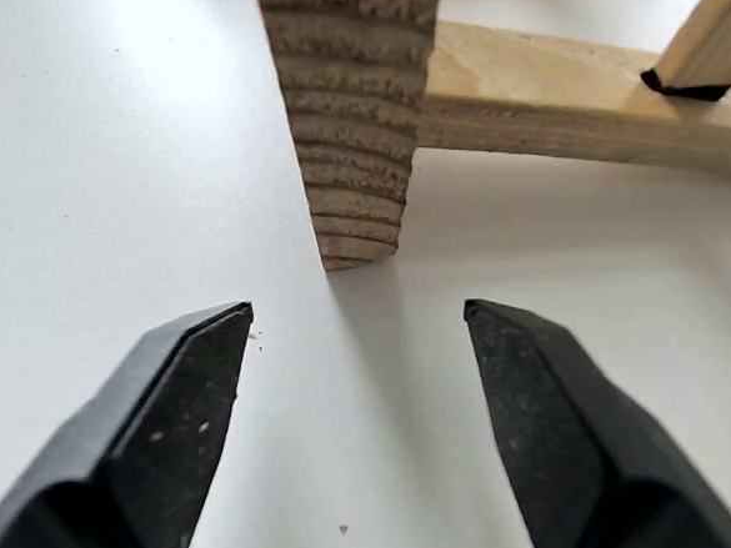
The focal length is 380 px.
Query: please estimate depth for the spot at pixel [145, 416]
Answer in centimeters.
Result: 5.6 centimeters
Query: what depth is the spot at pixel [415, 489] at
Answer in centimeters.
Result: 9.8 centimeters
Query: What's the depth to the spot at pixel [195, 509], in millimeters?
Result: 69 millimeters
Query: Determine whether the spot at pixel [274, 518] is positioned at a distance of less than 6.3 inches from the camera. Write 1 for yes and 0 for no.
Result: 1
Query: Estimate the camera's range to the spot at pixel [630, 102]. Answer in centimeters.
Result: 11.6 centimeters
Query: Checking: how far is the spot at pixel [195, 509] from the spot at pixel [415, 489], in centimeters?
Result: 5.5 centimeters
